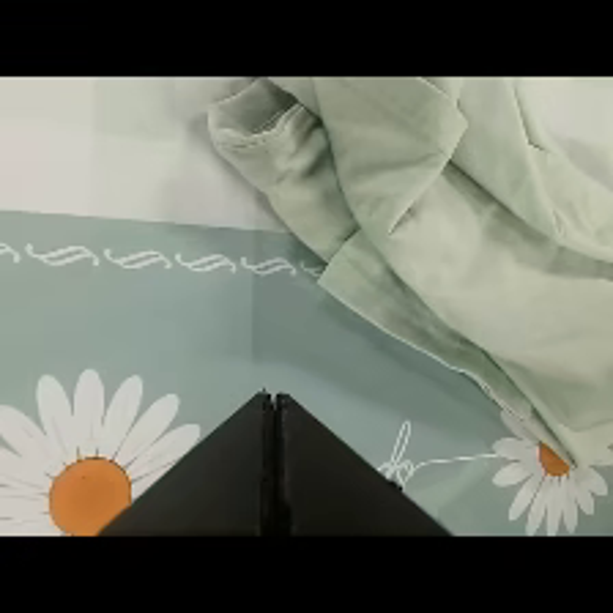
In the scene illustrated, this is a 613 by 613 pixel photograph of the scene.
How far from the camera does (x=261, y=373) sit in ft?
1.138

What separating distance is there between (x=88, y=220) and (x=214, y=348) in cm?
8.8

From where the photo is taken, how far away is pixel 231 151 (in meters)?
0.332

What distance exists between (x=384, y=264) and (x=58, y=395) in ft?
0.626

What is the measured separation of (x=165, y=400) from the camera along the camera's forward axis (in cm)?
32.4

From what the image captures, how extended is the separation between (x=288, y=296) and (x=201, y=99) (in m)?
0.110

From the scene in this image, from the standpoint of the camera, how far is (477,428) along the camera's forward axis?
0.415 m

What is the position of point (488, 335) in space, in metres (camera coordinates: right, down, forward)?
(0.127, 0.011, 0.411)

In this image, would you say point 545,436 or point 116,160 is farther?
point 545,436

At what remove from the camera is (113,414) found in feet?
1.026

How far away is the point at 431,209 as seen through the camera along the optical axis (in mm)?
381

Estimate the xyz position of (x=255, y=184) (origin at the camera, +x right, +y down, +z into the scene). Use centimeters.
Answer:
(-1.6, -6.9, 34.2)

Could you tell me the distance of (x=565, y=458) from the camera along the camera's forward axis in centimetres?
45.1

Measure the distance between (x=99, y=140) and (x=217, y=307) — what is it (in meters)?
0.098

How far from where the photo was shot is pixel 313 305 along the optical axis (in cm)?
36.0

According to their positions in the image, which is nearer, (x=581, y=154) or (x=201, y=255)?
(x=201, y=255)

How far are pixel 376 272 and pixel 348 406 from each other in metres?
0.078

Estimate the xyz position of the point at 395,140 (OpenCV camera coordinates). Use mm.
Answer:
(55, -88, 329)

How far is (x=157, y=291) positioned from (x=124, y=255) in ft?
0.076

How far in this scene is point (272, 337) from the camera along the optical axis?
1.146 ft

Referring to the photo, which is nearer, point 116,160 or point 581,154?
point 116,160
